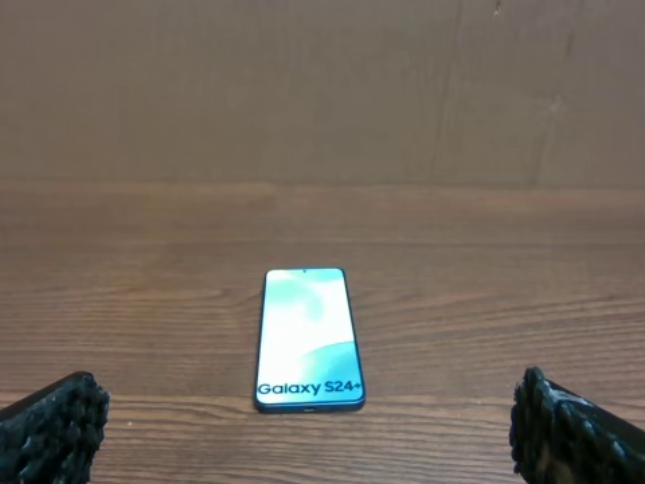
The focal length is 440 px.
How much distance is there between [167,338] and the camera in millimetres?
342

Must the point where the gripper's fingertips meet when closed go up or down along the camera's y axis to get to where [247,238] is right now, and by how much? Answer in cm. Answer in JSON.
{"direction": "up", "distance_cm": 3.8}

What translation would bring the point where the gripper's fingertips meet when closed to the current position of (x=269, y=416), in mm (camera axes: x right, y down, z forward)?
(-32, 80, 189)

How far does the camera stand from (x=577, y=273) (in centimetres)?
43.4

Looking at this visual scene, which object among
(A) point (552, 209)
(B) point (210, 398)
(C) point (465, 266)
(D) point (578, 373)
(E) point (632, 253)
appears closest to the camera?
(B) point (210, 398)

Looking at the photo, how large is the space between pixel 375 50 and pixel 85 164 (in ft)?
1.389

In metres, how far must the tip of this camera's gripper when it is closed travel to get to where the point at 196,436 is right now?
0.209

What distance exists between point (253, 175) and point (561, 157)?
1.407 feet

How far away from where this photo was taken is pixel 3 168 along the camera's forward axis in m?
0.605

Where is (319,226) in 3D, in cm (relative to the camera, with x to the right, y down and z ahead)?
(-0.4, -1.8, 50.3)

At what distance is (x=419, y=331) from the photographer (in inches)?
14.05

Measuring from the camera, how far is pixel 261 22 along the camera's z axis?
1.711 ft

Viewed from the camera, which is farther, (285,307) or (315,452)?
(285,307)

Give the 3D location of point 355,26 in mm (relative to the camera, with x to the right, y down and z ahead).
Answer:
(39, -260, 526)

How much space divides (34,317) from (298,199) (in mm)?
317

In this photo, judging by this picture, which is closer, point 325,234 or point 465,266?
point 465,266

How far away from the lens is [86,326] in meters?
0.353

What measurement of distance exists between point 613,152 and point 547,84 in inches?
5.71

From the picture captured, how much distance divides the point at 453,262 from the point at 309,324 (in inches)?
7.02

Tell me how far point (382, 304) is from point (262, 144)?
1.023 ft

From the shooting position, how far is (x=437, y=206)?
1.824 ft

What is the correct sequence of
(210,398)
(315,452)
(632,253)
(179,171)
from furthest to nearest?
(179,171) → (632,253) → (210,398) → (315,452)

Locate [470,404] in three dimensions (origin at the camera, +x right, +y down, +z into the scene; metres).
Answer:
(0.101, 0.110, 0.297)

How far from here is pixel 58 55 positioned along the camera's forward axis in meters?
0.535

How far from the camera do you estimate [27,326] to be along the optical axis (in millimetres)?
351

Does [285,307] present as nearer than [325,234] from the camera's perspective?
Yes

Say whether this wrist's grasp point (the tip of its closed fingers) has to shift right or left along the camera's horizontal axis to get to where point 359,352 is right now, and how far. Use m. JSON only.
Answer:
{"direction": "right", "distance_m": 0.030}
